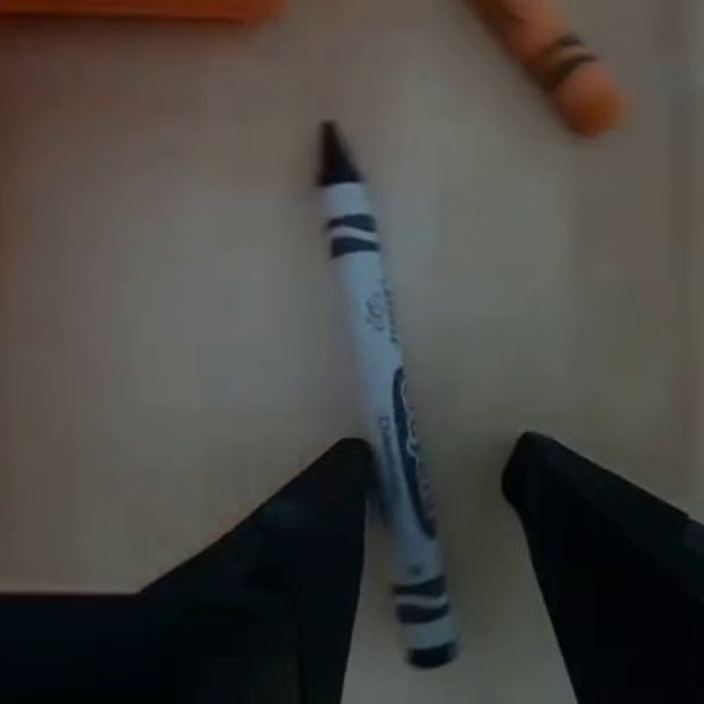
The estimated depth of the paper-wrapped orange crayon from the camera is 9.9 centimetres.
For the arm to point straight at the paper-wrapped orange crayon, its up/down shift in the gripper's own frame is 6.3 centimetres up.
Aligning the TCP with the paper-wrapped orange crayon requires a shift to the right.
